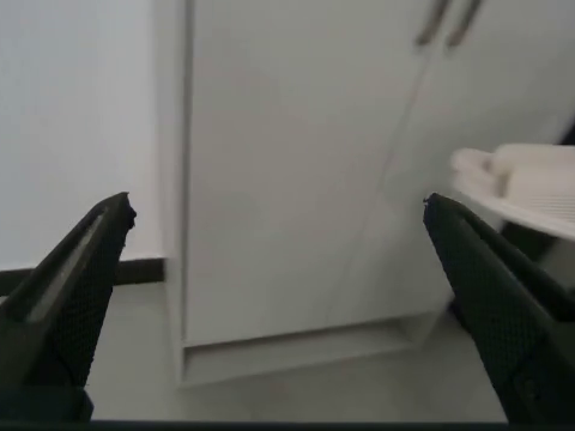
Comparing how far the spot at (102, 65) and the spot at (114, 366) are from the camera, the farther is the spot at (114, 366).
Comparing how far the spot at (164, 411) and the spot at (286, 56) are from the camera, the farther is the spot at (164, 411).
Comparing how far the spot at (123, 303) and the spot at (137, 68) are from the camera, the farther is the spot at (123, 303).
